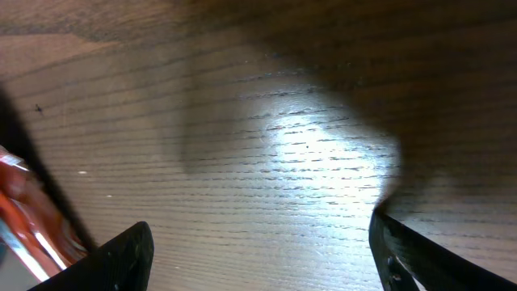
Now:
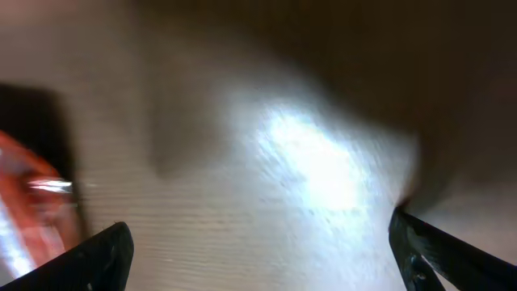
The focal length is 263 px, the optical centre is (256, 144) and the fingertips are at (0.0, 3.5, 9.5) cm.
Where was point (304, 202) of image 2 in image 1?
[300, 206]
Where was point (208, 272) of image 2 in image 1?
[213, 279]
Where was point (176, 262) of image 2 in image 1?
[183, 269]
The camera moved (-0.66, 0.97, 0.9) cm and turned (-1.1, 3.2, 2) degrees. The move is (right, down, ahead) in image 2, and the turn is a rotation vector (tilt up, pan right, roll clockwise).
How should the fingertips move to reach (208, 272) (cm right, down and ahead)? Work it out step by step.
In image 1: (213, 279)
Lens distortion: small
Corrected for the turn = (213, 279) rotated by (1.1, -3.2, -2) degrees = (203, 276)
Parallax in x = 203 - 208 = -5 px, too small to triangulate
Depth by eye ≈ 14.5 cm
Right of the camera = (x - centre x) * depth / focal length = (208 - 256) * 14.5 / 263 = -2.6 cm
Down from the camera = (y - centre y) * depth / focal length = (272 - 144) * 14.5 / 263 = 7.1 cm
Offset = (right, down, depth) - fingertips = (-2.6, 7.1, 14.5) - (0.0, 3.5, 9.5) = (-2.6, 3.6, 5.0) cm
Between the fingers? no
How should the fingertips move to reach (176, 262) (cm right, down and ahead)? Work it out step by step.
In image 1: (183, 269)
Lens distortion: small
Corrected for the turn = (183, 269) rotated by (1.1, -3.2, -2) degrees = (172, 268)
Parallax in y = 268 - 262 = 6 px, too small to triangulate
Depth by eye ≈ 14.8 cm
Right of the camera = (x - centre x) * depth / focal length = (176 - 256) * 14.8 / 263 = -4.5 cm
Down from the camera = (y - centre y) * depth / focal length = (262 - 144) * 14.8 / 263 = 6.6 cm
Offset = (right, down, depth) - fingertips = (-4.5, 6.6, 14.8) - (0.0, 3.5, 9.5) = (-4.5, 3.1, 5.3) cm
Between the fingers? no
